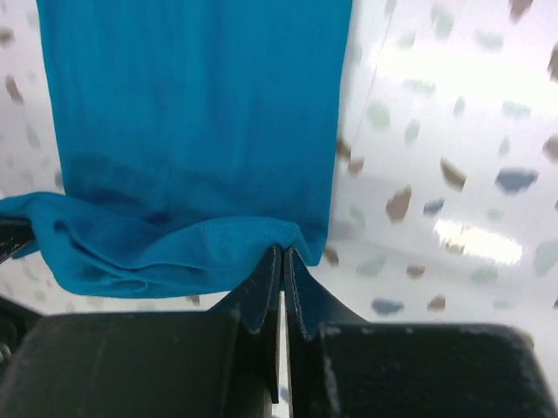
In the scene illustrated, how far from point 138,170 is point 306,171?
0.392ft

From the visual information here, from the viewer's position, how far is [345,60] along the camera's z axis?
18.5 centimetres

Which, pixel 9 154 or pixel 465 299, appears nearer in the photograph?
pixel 465 299

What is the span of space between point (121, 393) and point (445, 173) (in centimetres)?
19.1

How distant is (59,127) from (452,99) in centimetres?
26.1

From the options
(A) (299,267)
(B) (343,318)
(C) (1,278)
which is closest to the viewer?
(B) (343,318)

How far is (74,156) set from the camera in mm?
249

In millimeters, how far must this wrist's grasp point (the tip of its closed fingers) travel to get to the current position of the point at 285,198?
68

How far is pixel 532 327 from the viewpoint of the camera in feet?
0.64

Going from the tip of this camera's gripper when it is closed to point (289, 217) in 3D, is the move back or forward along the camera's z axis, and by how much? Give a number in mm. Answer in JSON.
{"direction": "forward", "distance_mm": 64}

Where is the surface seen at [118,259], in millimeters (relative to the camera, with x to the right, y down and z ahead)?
(-90, 24, 184)

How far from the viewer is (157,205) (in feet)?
0.78

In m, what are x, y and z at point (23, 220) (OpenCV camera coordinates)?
(-0.151, 0.004, 0.195)

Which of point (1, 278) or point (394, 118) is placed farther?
point (1, 278)

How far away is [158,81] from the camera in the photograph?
21.7 cm

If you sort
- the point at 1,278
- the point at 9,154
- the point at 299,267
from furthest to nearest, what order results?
the point at 1,278, the point at 9,154, the point at 299,267

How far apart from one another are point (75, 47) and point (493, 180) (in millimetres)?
272

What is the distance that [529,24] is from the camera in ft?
0.52

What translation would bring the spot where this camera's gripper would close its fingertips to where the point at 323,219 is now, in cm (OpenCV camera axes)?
(2.4, -1.5, 5.9)

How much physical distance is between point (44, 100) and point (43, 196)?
96 mm

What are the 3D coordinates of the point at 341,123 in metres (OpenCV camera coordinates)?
(0.031, -0.052, 0.195)

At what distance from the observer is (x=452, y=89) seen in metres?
0.17

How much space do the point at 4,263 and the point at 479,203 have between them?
0.38 metres

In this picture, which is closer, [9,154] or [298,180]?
[298,180]

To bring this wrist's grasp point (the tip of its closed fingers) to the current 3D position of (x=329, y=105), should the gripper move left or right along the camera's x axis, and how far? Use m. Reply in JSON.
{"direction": "right", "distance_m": 0.025}

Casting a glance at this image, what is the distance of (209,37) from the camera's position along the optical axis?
7.83 inches

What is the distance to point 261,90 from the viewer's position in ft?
0.65
